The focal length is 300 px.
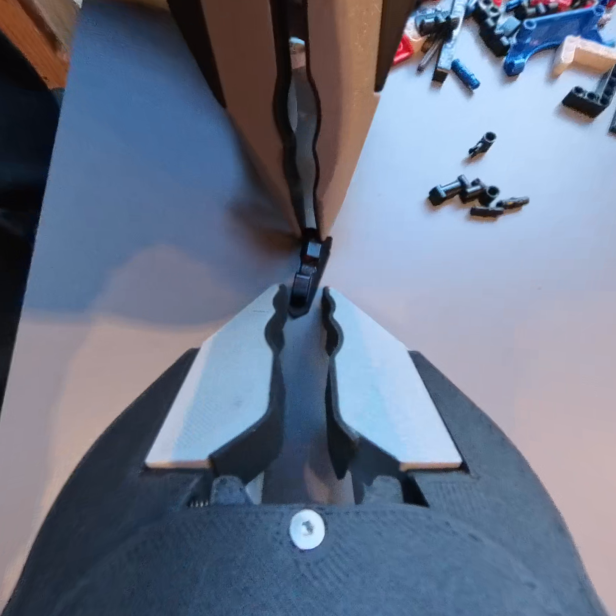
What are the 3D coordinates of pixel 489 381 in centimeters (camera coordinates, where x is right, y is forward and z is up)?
(8.8, 14.7, -3.6)

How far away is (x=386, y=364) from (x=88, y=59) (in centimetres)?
25.6

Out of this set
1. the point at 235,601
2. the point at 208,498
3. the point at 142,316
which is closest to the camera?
the point at 235,601

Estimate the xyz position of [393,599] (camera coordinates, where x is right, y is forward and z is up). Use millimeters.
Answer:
(12, 41, -41)

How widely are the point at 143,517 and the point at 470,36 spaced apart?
303 millimetres

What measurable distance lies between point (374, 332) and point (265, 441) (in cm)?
5.2

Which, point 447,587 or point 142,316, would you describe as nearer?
point 447,587

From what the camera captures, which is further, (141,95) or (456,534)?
(141,95)

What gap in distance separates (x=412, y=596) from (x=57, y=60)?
3.407ft

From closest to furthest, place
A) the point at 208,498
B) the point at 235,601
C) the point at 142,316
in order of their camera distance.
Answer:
the point at 235,601, the point at 208,498, the point at 142,316

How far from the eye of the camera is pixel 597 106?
18.9 centimetres

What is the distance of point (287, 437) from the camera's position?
13.6 cm

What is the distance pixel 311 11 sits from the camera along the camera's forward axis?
10.6 centimetres

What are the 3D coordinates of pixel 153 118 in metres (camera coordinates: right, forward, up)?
(-0.091, 0.184, 0.111)

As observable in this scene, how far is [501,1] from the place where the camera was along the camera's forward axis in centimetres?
21.5

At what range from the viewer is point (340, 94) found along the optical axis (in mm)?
117

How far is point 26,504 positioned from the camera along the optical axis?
0.405ft

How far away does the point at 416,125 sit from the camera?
19.0 centimetres

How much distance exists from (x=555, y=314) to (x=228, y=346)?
16.5 cm

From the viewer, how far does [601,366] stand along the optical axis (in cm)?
15.1

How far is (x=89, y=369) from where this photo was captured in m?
0.141

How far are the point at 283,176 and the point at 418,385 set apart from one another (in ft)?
0.344
